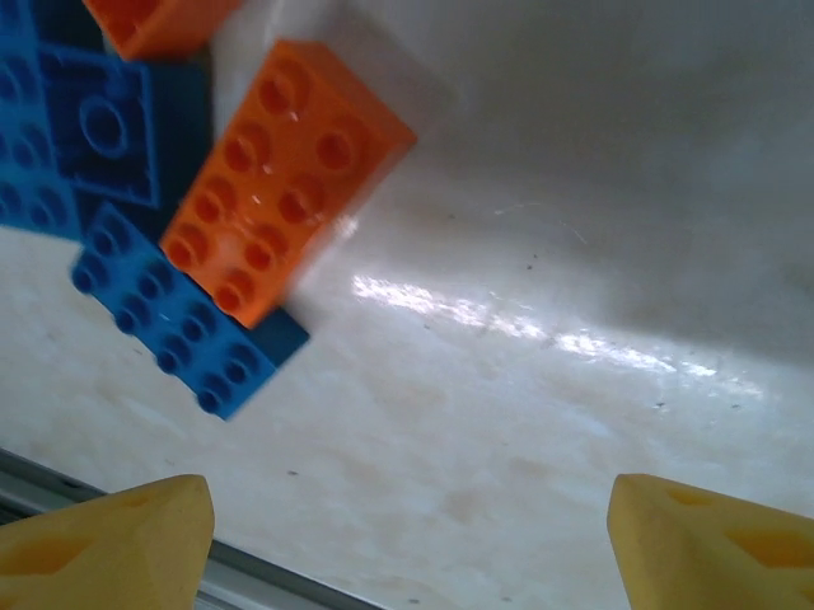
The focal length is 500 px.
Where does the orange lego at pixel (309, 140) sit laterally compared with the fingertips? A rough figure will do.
Left by 21 mm.
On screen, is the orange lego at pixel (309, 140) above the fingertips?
Yes.
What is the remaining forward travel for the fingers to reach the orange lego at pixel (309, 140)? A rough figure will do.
42 mm.
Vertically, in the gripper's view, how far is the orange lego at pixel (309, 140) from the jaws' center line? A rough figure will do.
Up by 59 mm.
